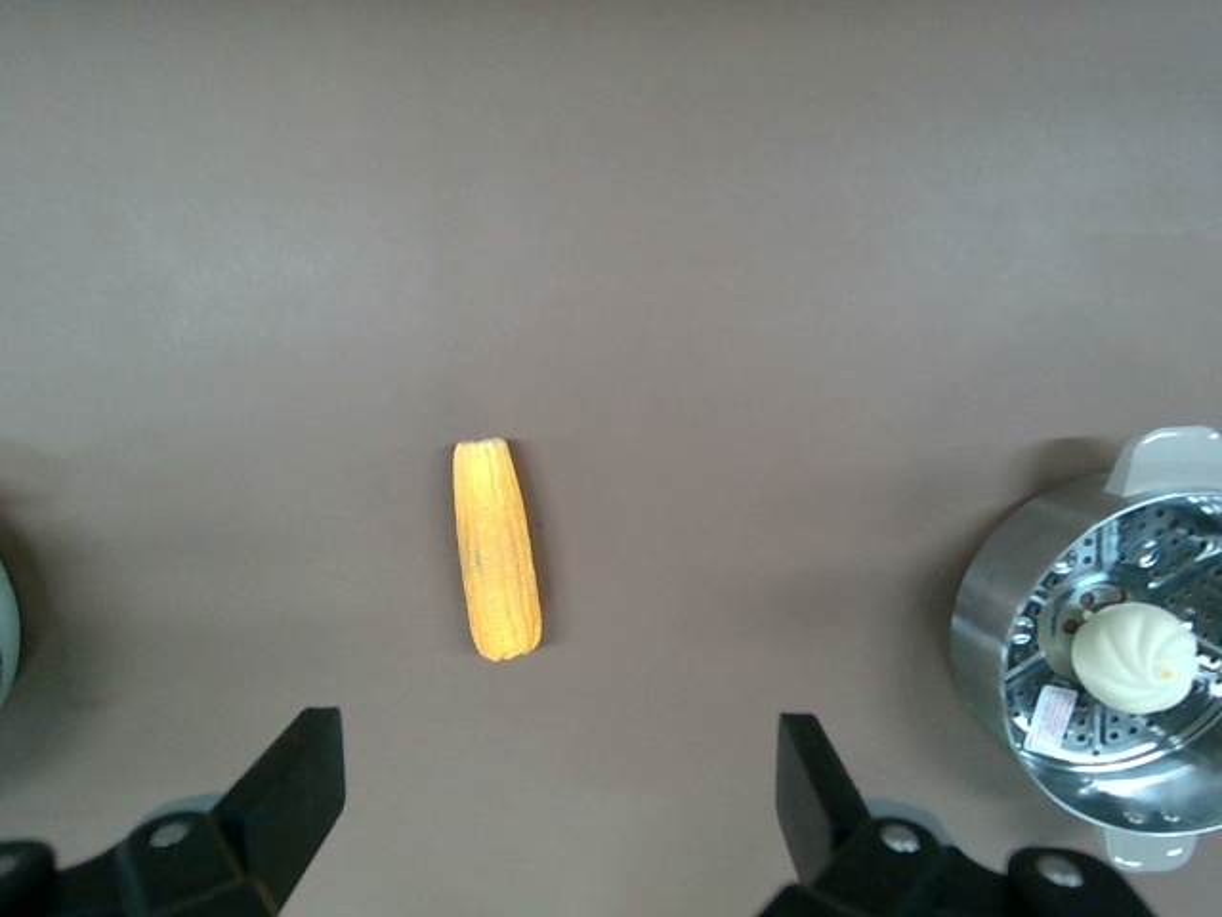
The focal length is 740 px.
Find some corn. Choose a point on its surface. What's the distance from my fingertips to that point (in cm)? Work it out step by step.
Where the fingertips would meet: at (567, 730), depth ≈ 16.4 cm
Corn: at (489, 511), depth ≈ 49.6 cm
Ahead = object depth - fingertip depth = 49.6 - 16.4 = 33.2 cm
Right of the fingertips ≈ -7.4 cm
Down from the fingertips ≈ -2.7 cm
Total distance = √(ahead² + right² + down²) = √(33.2² + (-7.4)² + (-2.7)²) = 34.1 cm
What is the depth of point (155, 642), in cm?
55.0
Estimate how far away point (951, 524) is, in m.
0.532
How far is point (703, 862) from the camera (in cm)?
57.7
